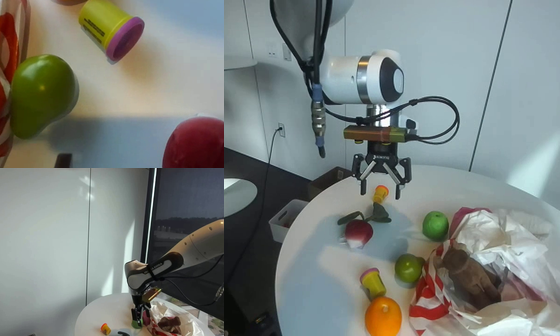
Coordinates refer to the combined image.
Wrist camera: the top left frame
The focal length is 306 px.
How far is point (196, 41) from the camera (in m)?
0.331
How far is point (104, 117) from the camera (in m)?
0.343
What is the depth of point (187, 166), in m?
0.268
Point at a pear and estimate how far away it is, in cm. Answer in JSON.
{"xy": [42, 95], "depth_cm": 29.9}
